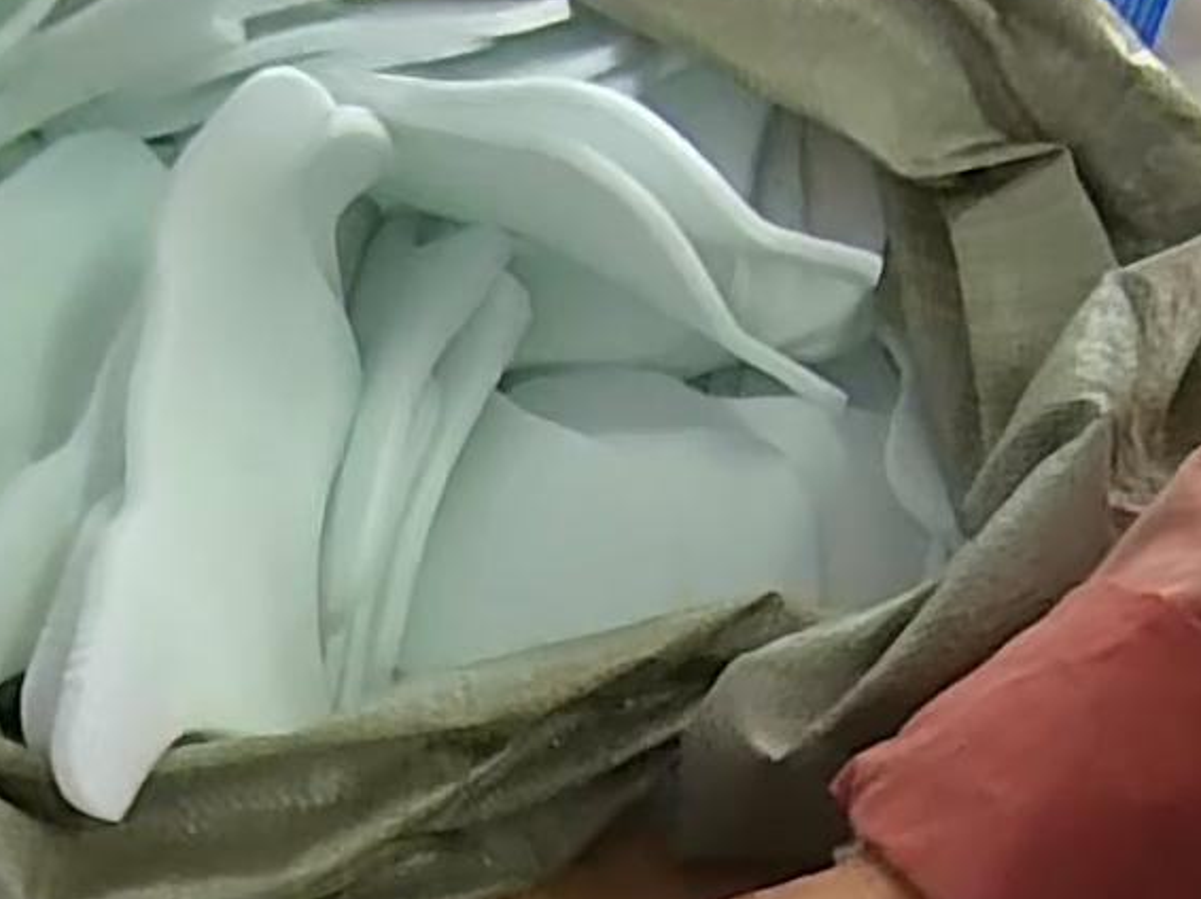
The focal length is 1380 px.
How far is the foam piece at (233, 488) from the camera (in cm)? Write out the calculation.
Edges: (210, 114), (129, 810)
True size ≈ 22.7 cm
Size in the image = √((210 − 129)² + (810 − 114)²) = 701 px
Distance from the camera = focal length × true size ÷ size in the image = 1380 × 22.7 ÷ 701 = 44.7 cm
